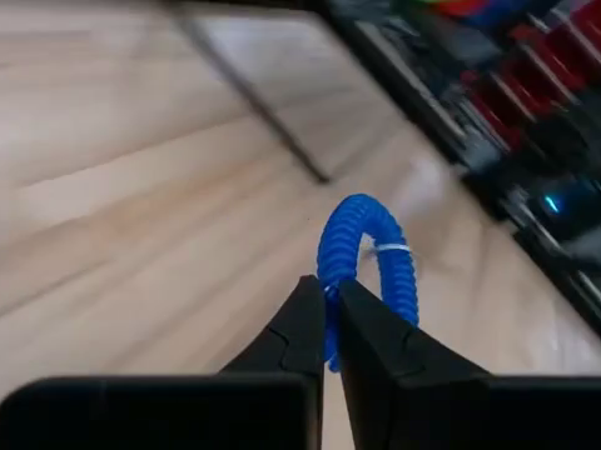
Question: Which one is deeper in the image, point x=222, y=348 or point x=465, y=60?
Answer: point x=465, y=60

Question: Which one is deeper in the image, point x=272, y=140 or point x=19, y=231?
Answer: point x=272, y=140

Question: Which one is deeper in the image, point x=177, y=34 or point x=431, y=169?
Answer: point x=431, y=169

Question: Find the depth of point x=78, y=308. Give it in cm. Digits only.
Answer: 16.3

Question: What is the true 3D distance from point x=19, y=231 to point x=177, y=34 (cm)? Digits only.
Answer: 22.5

